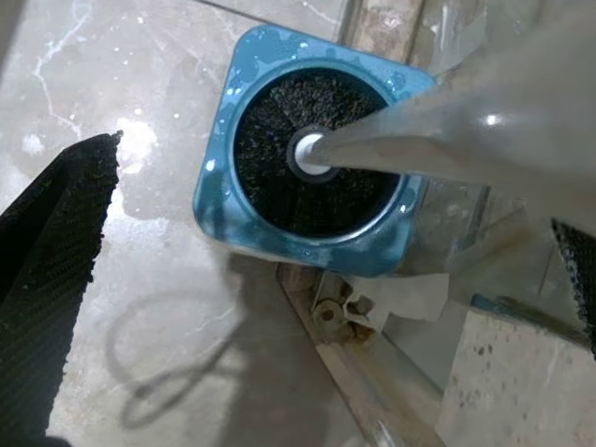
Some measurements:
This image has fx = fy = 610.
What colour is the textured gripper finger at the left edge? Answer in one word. Black
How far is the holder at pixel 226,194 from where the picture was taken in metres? 0.281
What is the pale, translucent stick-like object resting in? It is resting in the round opening of a square blue container.
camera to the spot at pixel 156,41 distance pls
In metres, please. 0.431
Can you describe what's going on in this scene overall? The camera looks down at a square blue container with a round, dark opening and a pale stick-like handle poking out of it. It stands on a shiny, marble-patterned floor beside a grimy ledge or frame with a torn white scrap nearby. Black textured gripper fingers show at the left and right edges.
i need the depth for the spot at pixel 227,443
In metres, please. 0.477
